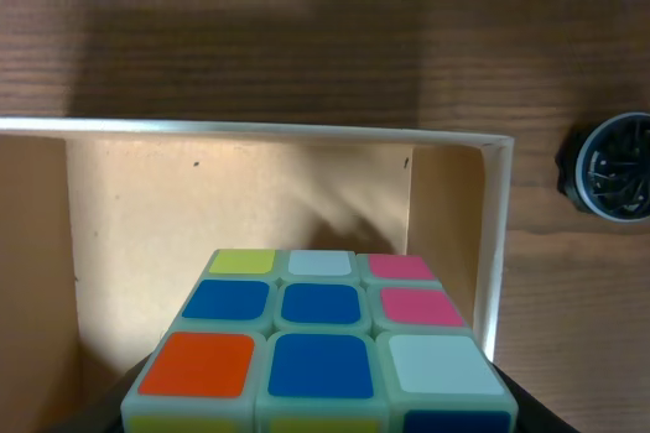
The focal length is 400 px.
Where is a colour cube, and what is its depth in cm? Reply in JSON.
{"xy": [453, 407], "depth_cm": 6.0}
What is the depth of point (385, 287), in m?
0.09
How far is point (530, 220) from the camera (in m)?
0.22
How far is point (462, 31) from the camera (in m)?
0.20
